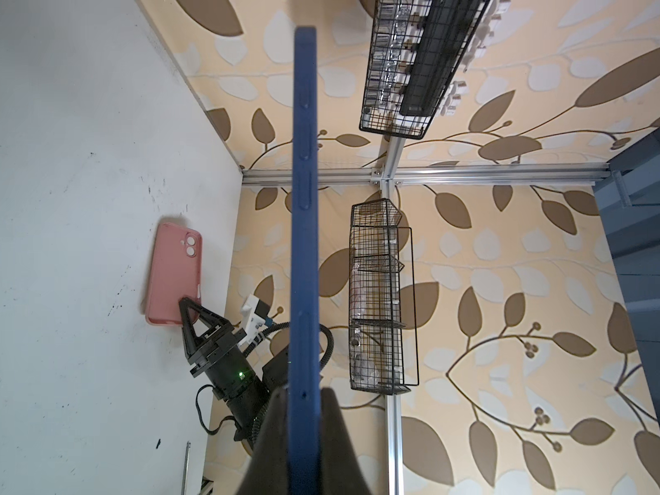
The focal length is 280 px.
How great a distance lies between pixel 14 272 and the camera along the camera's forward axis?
217 mm

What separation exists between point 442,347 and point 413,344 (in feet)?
0.22

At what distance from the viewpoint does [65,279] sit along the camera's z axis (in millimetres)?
264

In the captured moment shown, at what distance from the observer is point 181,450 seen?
480 mm

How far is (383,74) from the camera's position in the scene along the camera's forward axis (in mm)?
318

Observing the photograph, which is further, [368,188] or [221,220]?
[368,188]

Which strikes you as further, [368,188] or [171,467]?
[368,188]

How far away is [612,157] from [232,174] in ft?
3.08

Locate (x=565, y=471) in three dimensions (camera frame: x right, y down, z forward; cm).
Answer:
(47.3, 42.4, 60.4)

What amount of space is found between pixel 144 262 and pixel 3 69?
0.23 meters

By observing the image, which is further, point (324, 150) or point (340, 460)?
point (324, 150)

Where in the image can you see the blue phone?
(304, 171)

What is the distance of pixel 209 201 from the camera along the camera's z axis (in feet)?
1.86

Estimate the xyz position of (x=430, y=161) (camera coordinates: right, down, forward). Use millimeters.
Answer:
(261, -212, 761)

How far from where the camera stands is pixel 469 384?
0.65 m

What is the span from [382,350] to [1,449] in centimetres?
58.4

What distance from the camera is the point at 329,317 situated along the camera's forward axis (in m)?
0.71

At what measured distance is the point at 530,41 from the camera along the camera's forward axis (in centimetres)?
46.7
